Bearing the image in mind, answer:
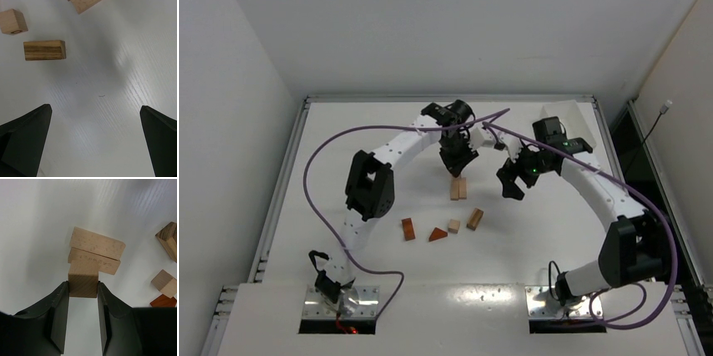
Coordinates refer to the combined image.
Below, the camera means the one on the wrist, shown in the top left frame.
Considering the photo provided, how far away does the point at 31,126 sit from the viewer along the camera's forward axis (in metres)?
0.108

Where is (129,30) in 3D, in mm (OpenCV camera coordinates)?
(67, -95, 257)

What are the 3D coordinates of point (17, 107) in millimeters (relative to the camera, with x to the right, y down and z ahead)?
(-134, 37, 310)

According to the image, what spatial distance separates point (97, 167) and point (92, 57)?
0.713 ft

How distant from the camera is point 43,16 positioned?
0.882 feet

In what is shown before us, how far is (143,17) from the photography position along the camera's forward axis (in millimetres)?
250

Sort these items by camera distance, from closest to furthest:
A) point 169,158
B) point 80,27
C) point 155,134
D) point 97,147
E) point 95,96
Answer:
point 169,158
point 155,134
point 80,27
point 95,96
point 97,147

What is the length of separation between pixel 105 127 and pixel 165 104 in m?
0.117

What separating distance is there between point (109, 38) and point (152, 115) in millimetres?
180

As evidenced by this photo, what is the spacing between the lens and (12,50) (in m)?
0.288

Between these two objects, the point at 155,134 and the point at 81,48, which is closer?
the point at 155,134

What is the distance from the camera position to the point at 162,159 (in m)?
0.098

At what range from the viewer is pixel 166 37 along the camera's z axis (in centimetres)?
25.2

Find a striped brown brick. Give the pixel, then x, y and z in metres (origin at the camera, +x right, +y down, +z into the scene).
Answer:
(44,50), at (-0.069, -0.059, 0.252)

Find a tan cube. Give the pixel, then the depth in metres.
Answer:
(12,21), 0.248 metres

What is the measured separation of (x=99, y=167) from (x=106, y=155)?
31 mm

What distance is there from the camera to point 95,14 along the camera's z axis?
258 millimetres

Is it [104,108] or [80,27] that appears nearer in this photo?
[80,27]

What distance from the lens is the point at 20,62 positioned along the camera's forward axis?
290 millimetres
